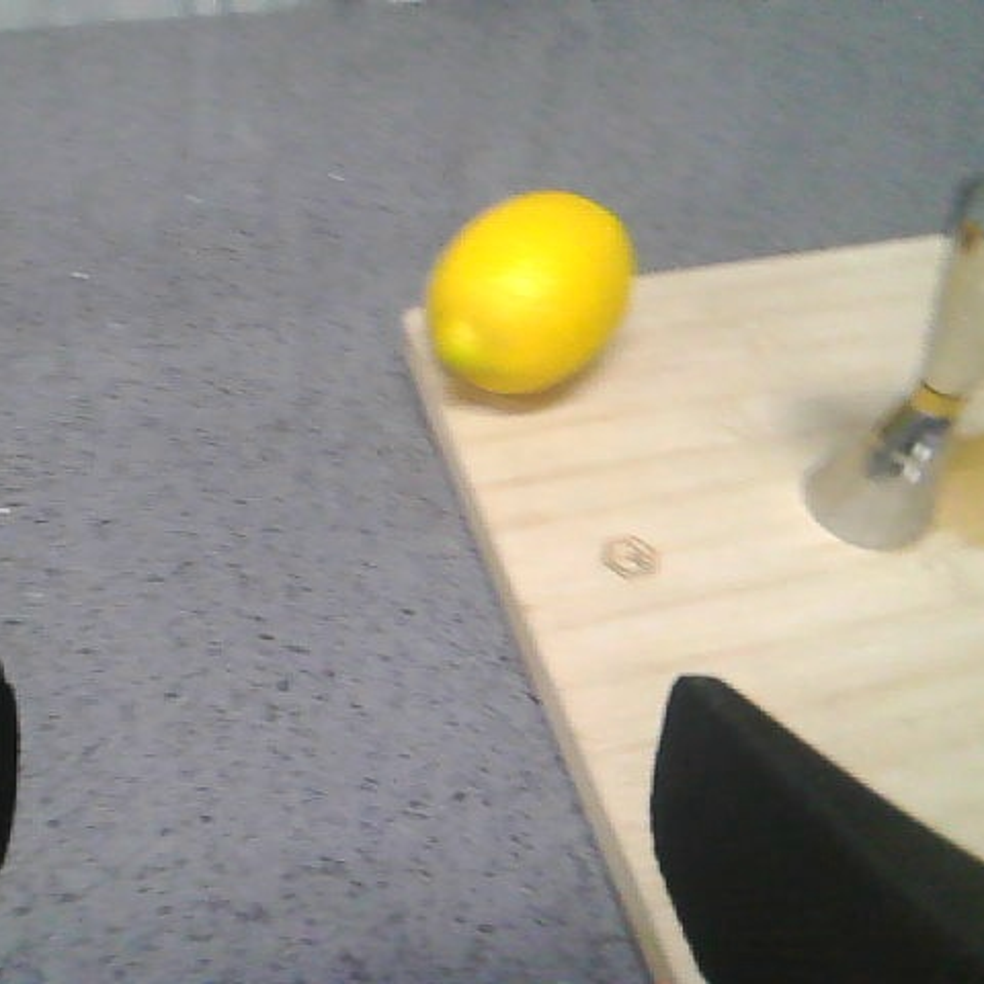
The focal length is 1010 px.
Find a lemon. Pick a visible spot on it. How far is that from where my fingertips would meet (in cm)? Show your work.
Where the fingertips would meet: at (342, 737), depth ≈ 11.6 cm
Lemon: at (529, 288), depth ≈ 33.0 cm
Ahead = object depth − fingertip depth = 33.0 − 11.6 = 21.4 cm
Right of the fingertips ≈ 6.0 cm
Down from the fingertips ≈ -8.6 cm
Total distance = √(ahead² + right² + down²) = √(21.4² + 6.0² + (-8.6)²) = 23.8 cm
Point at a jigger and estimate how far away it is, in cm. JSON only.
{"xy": [870, 493], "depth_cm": 32.2}
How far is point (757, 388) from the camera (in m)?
0.378
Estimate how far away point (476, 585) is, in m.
0.337
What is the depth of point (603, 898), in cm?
26.9
